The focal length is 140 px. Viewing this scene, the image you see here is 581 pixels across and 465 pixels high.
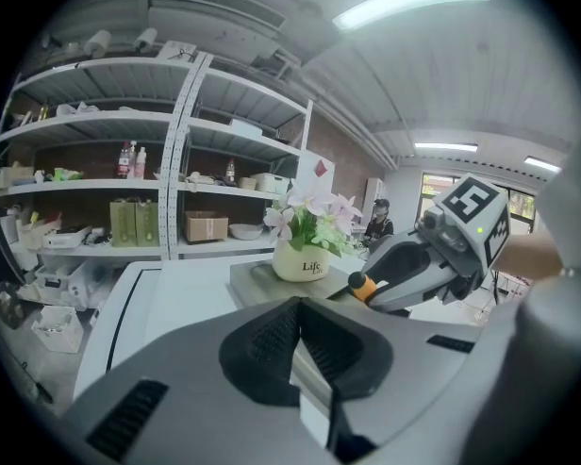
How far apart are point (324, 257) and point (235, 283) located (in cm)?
19.3

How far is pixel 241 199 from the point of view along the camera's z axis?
1.576 m

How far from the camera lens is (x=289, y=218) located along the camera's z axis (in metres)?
0.232

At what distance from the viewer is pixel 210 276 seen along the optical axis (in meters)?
0.318

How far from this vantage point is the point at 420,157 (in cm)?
286.9

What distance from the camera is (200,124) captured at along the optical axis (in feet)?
2.224

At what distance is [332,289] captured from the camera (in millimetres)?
263

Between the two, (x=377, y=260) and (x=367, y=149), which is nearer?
(x=377, y=260)

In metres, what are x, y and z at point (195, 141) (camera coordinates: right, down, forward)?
(-0.851, -0.803, 1.008)

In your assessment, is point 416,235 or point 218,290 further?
point 218,290

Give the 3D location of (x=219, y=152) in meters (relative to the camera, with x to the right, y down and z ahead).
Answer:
(-0.732, -0.816, 1.257)

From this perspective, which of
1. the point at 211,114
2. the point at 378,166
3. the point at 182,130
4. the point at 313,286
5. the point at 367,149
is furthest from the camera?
the point at 378,166

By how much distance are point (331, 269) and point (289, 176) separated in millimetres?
1202

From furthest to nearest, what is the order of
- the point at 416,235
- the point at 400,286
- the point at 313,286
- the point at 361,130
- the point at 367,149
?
the point at 367,149 → the point at 361,130 → the point at 313,286 → the point at 416,235 → the point at 400,286

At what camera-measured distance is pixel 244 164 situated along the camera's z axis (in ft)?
4.851

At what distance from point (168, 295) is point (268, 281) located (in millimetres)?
206

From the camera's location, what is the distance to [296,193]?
0.202 metres

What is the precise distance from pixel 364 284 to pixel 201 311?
10.25 inches

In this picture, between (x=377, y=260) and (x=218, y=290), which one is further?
(x=218, y=290)

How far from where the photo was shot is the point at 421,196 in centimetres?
315.4

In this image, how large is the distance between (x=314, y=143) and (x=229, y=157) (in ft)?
4.398

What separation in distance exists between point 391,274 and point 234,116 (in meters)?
1.814

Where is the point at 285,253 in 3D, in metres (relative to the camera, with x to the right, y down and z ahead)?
(-0.010, 0.040, 0.269)
